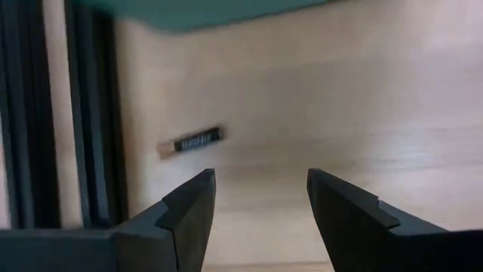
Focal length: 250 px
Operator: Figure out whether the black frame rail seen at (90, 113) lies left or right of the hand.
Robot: left
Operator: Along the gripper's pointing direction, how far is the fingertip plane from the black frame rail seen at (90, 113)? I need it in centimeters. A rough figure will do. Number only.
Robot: 6
